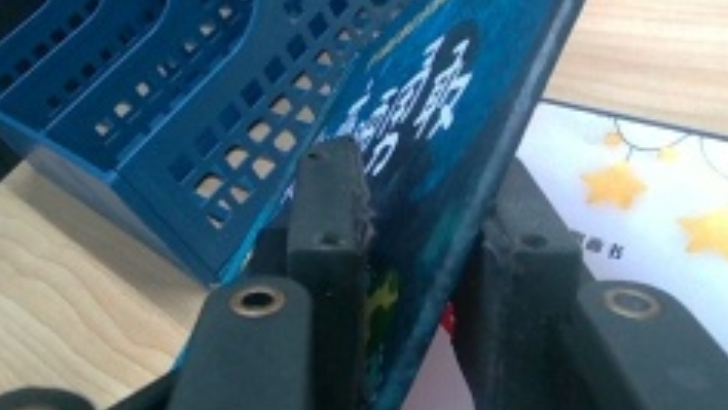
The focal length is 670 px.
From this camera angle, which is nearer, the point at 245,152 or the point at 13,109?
the point at 245,152

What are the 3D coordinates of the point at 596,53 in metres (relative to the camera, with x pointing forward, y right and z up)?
(0.348, 0.121, 0.079)

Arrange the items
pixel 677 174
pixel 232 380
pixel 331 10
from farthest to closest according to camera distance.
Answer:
1. pixel 331 10
2. pixel 677 174
3. pixel 232 380

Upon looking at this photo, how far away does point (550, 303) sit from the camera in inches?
2.99

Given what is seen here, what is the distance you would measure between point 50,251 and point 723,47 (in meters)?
0.41

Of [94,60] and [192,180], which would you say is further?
[94,60]

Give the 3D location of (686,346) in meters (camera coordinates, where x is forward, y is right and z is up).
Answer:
(0.066, 0.031, -0.013)

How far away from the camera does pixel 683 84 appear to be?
31.2 cm

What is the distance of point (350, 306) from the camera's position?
0.08 meters

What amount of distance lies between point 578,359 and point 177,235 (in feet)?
0.91

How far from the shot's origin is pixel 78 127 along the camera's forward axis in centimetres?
35.7

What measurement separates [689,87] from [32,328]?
0.38 meters

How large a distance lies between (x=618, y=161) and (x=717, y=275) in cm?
6.9

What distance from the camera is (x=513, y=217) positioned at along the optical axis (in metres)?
0.08

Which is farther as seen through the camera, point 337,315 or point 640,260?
point 640,260

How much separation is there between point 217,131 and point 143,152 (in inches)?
1.57

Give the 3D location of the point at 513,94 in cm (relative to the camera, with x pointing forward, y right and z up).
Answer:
(8.8, 2.0, 1.5)

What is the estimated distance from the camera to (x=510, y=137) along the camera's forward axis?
0.278 ft

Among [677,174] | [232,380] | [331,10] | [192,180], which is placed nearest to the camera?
[232,380]

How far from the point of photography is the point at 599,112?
32.3cm

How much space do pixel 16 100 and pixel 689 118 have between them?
1.241 feet

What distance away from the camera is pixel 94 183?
12.77 inches

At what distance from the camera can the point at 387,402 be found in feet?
0.26
